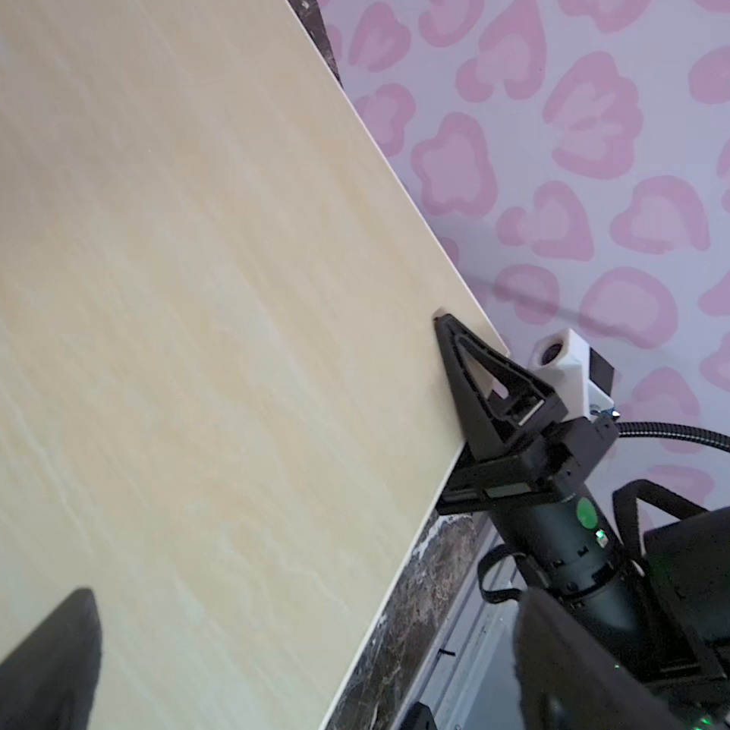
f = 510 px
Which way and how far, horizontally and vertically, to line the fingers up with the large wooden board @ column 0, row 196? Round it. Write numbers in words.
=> Left ten centimetres; up five centimetres.
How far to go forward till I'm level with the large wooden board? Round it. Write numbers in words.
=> Eleven centimetres.
